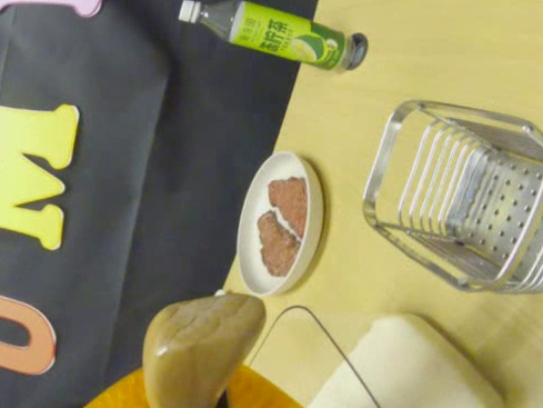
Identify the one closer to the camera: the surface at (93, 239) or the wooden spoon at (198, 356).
wooden spoon at (198, 356)
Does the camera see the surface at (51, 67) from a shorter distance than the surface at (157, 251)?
Yes
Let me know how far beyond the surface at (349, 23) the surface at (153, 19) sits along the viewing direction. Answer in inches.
5.7
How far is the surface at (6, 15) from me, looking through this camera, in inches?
19.9
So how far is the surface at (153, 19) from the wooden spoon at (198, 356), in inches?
29.6
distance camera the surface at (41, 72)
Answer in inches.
23.3
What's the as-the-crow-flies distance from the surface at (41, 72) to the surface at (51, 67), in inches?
1.0
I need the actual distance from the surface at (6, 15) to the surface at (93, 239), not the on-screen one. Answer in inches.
24.8
